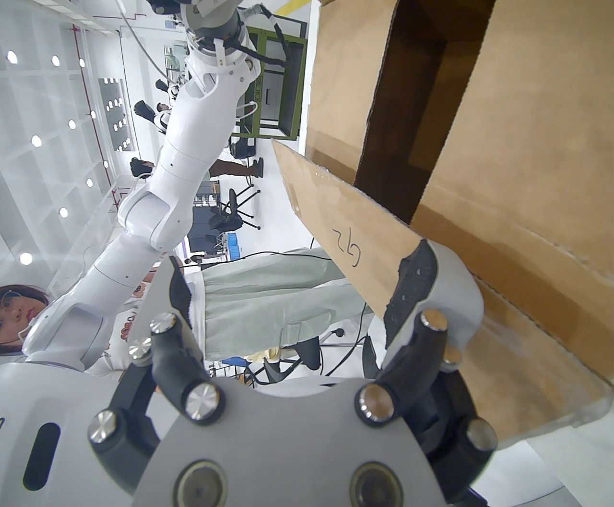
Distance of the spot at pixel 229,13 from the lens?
about 0.230 meters
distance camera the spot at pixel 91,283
about 0.408 meters
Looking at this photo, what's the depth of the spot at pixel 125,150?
about 5.309 meters
